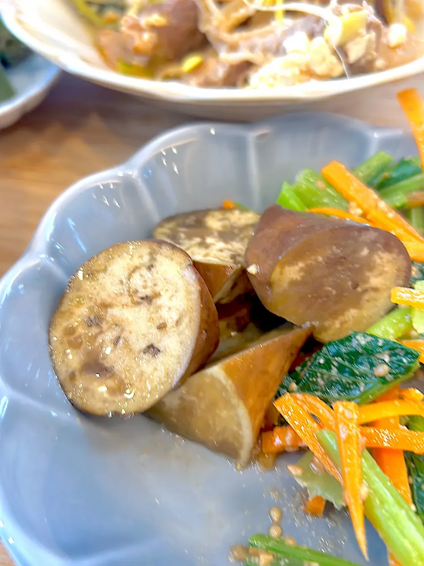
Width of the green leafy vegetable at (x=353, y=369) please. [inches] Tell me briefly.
Side to side, the width of the green leafy vegetable at (x=353, y=369) is about 0.6 in.
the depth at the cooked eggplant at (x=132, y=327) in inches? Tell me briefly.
Looking through the camera, the cooked eggplant at (x=132, y=327) is about 5.5 in away.
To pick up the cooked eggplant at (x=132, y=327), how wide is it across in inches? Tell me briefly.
The breadth of the cooked eggplant at (x=132, y=327) is about 1.7 in.
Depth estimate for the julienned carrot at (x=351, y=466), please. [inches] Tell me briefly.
The z-distance from the camera to the julienned carrot at (x=351, y=466) is 5.0 in.
